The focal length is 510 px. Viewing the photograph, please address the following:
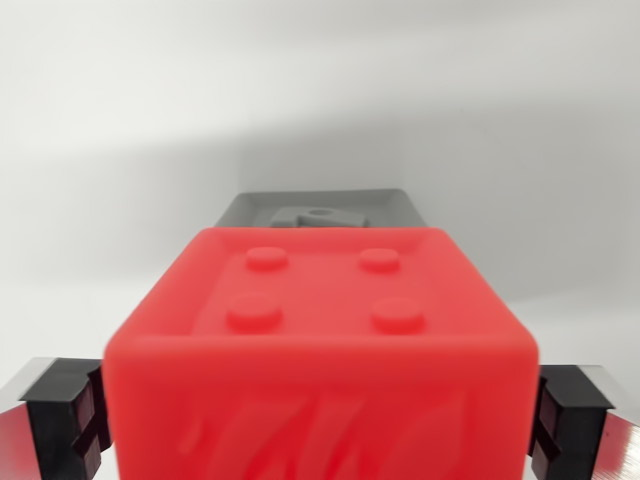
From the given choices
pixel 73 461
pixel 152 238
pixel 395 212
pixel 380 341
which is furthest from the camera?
pixel 152 238

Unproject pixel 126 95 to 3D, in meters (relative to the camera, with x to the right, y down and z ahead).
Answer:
(-0.062, -0.045, 0.156)

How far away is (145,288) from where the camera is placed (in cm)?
17.5

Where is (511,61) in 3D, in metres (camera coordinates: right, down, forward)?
(0.054, -0.053, 0.151)

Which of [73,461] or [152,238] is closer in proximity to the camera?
[73,461]

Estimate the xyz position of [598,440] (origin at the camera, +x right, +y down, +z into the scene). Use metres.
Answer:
(0.048, 0.035, 0.090)

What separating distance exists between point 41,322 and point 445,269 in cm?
15.4

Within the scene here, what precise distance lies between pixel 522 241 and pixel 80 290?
15.1 centimetres

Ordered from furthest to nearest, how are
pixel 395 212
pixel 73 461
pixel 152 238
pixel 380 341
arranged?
pixel 152 238
pixel 395 212
pixel 73 461
pixel 380 341

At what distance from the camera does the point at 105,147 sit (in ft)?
0.529

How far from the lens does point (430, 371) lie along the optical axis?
0.065 m

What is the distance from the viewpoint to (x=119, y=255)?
17.2 cm

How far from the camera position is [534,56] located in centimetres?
15.1

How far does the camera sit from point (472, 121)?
0.156 meters

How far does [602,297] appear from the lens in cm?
17.2

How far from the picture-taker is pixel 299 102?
0.156 meters

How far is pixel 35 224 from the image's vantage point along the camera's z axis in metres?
0.169

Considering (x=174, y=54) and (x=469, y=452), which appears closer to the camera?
(x=469, y=452)

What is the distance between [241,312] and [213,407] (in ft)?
0.041

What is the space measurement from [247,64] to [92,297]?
0.096 m

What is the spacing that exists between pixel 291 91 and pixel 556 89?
0.262 ft

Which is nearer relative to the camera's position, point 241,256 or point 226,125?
point 241,256
